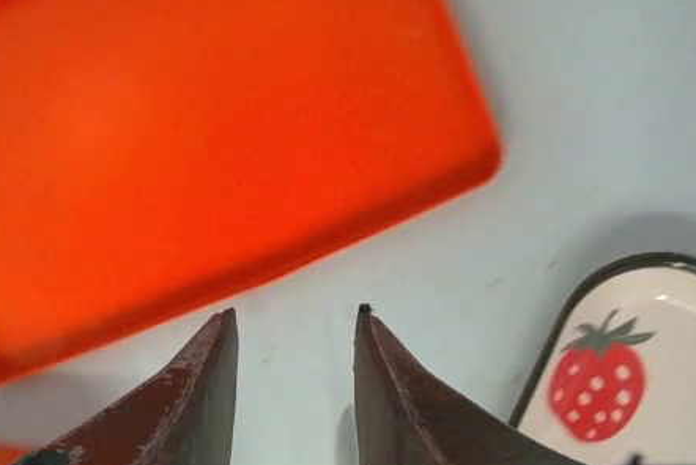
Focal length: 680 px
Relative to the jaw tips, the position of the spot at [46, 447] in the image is lower.
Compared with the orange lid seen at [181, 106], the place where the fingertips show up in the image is lower.
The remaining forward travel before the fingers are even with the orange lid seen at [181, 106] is 0.20 meters.
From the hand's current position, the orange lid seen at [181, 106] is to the left.
